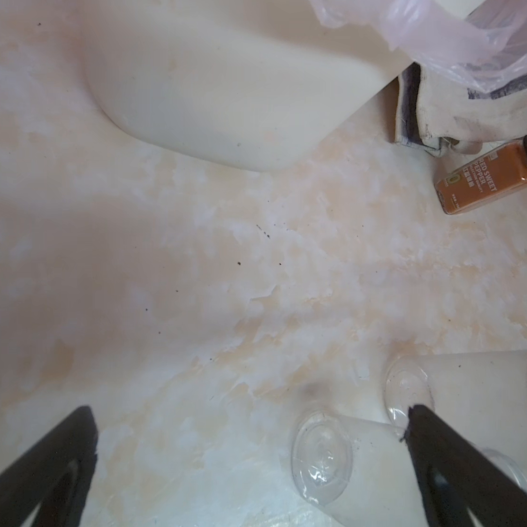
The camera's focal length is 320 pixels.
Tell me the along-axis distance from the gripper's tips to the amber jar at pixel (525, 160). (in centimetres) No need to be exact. 24 centimetres
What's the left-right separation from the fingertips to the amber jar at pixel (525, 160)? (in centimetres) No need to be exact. Right 26 centimetres
